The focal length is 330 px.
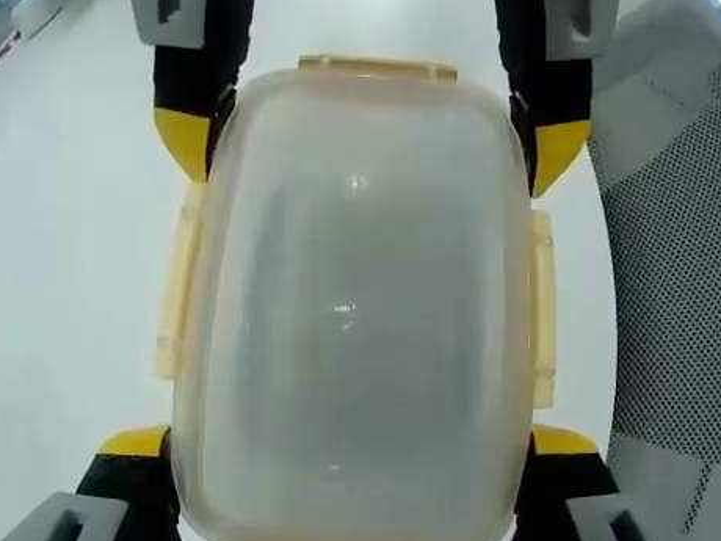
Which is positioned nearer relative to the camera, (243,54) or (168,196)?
(243,54)

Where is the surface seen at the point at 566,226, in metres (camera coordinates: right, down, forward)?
(0.127, -0.028, 0.176)

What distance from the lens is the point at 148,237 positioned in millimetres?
169

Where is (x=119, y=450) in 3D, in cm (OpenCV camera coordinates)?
(-6.9, 5.2, 6.6)

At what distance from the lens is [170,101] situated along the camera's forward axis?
89 mm

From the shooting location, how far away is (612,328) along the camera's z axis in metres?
0.161

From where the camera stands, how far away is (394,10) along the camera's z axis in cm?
22.3

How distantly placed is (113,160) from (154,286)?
11.1 centimetres

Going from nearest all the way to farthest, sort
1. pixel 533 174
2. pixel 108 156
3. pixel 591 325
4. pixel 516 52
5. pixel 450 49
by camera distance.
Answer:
pixel 516 52, pixel 533 174, pixel 591 325, pixel 108 156, pixel 450 49

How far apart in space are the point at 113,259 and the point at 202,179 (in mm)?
105

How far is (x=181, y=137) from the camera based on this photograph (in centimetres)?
10.1

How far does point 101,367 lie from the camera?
0.149 metres

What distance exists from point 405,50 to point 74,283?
28.7cm

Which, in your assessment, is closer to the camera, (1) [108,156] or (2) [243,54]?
(2) [243,54]

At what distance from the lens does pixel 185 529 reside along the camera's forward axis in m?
0.126

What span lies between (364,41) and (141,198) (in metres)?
0.194

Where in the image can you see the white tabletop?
(41, 257)

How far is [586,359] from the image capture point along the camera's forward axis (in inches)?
6.15
